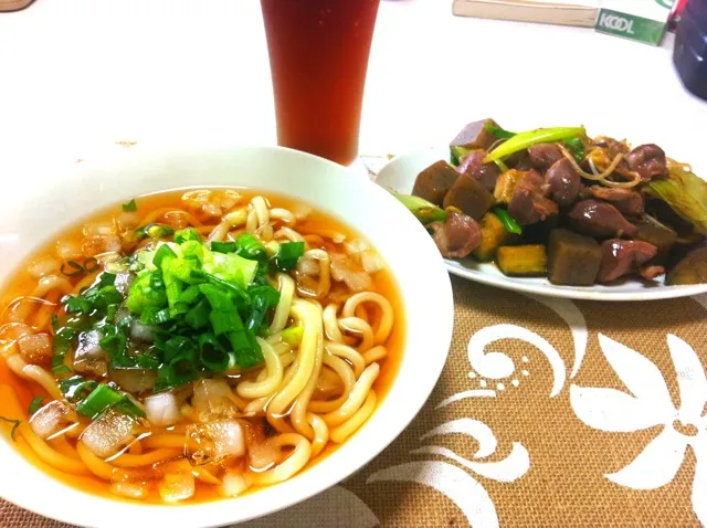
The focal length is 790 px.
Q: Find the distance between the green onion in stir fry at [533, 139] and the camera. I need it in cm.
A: 37.7
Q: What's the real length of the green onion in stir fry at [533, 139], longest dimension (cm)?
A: 5.0
